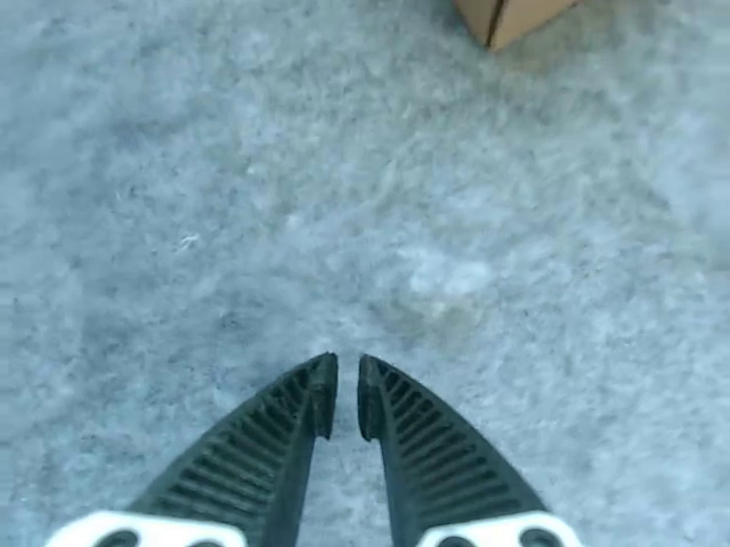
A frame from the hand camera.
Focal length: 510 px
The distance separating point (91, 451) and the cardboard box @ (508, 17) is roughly 0.163 m.
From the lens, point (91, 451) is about 0.142 m away.
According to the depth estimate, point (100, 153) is 0.154 m from the camera.
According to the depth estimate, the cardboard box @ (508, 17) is 0.137 m from the camera.
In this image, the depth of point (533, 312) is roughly 0.139 m.
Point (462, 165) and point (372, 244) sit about 0.034 m from each other.
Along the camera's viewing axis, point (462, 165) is 0.146 m out.
